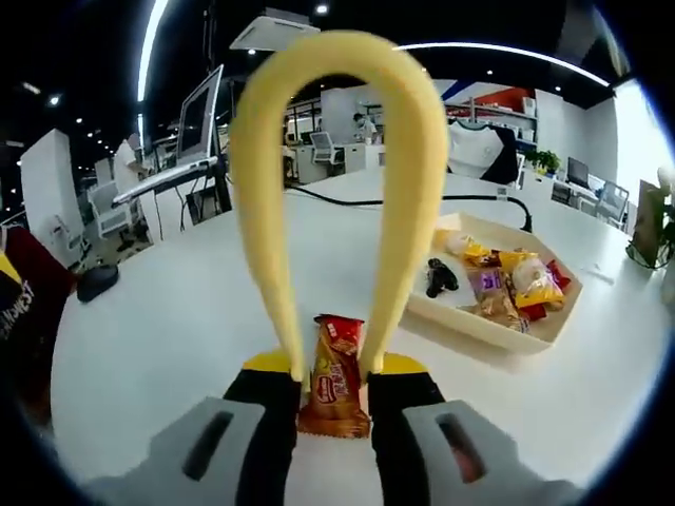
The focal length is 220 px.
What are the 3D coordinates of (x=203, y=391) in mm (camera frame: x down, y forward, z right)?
(90, 102, -84)

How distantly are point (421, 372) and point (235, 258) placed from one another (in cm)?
23.9

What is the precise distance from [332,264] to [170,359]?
0.593ft

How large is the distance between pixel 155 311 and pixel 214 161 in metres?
0.384

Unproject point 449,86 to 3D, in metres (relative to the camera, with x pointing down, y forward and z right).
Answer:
(-3.588, 3.349, 2.503)

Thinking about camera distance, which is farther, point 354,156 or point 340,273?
point 354,156

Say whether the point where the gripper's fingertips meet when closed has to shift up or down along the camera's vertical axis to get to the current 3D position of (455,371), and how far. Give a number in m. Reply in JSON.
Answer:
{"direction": "down", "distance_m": 0.020}

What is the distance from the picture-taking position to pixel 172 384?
0.332 feet

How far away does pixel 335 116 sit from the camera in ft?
16.464

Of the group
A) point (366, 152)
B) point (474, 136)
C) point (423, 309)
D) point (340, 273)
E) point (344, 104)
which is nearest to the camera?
point (423, 309)

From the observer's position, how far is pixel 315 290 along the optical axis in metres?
0.195

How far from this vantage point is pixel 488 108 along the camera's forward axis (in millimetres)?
2860

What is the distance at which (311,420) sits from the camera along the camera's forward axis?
8.3 cm

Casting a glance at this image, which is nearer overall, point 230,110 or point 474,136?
point 474,136

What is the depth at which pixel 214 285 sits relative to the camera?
0.205m

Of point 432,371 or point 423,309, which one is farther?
point 423,309

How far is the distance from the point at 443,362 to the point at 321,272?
5.53 inches

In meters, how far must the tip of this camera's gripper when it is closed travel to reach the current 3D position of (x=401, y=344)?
0.035

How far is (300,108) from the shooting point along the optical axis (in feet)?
16.523

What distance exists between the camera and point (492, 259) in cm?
17.6

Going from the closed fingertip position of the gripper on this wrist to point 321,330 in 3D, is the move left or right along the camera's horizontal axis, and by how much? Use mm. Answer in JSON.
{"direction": "left", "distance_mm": 20}

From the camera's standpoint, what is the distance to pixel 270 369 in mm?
80

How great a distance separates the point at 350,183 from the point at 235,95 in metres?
1.425

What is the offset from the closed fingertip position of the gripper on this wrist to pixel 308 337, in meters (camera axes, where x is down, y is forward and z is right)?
(0.005, 0.019, -0.030)

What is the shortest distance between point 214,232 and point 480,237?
403 millimetres

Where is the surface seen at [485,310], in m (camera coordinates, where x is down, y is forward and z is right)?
(0.042, 0.127, 0.107)

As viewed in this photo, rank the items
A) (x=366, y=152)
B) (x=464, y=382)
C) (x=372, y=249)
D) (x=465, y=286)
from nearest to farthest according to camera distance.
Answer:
(x=464, y=382) < (x=465, y=286) < (x=372, y=249) < (x=366, y=152)
